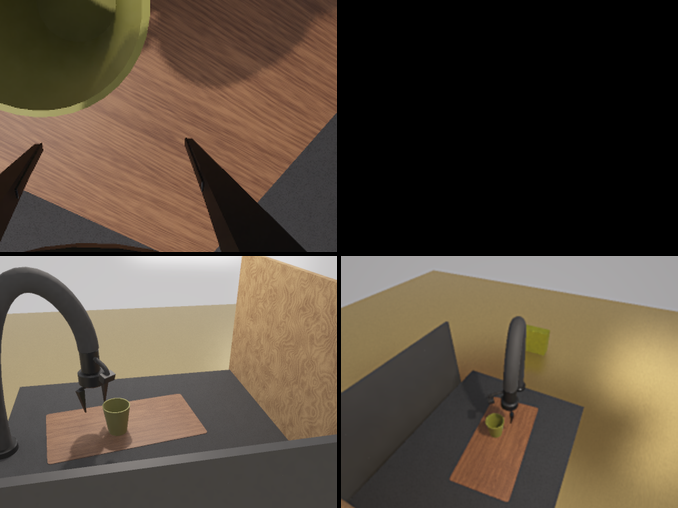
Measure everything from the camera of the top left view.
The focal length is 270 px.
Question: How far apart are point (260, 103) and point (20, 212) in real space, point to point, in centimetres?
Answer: 23.4 cm

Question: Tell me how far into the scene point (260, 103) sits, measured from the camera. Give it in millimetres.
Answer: 234 mm

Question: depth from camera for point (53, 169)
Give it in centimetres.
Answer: 23.4 cm

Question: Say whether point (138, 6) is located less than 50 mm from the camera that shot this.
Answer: No

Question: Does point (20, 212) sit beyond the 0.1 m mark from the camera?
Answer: Yes

